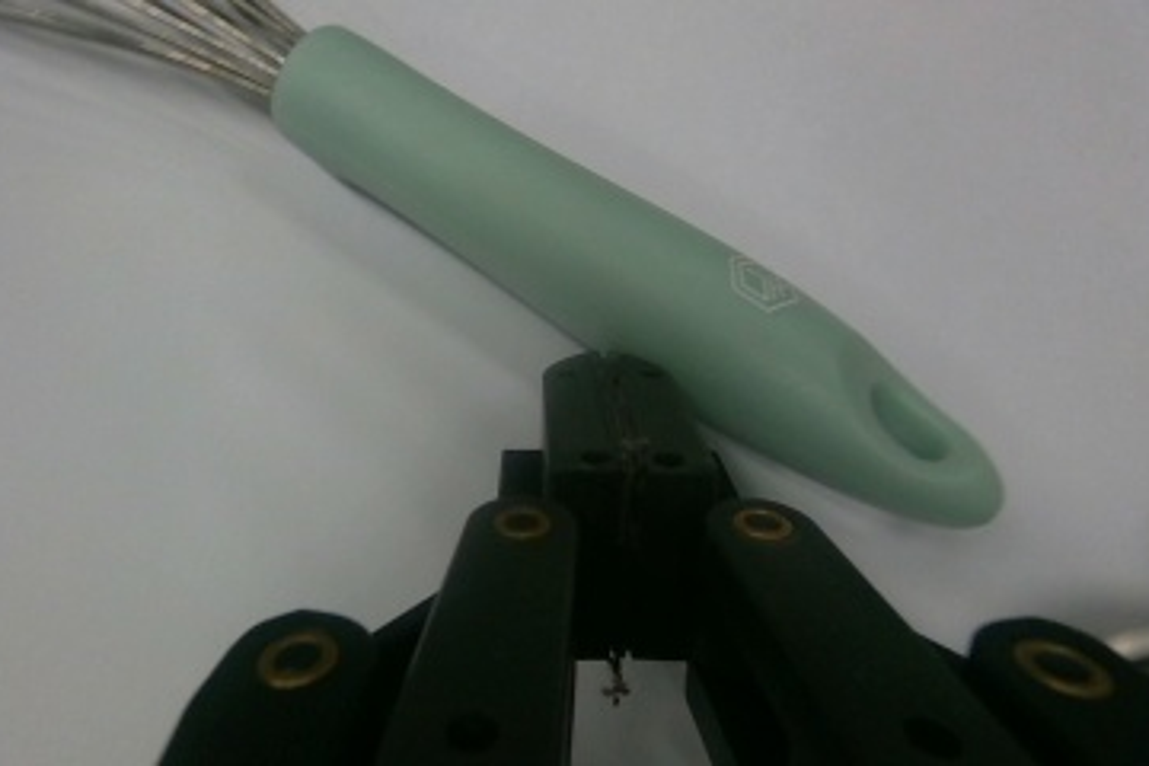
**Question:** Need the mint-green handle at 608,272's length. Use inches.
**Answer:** 5.2 inches.

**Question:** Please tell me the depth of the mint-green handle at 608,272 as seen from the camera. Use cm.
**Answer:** 8.9 centimetres.

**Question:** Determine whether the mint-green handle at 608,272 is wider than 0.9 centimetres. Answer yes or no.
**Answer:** Yes.

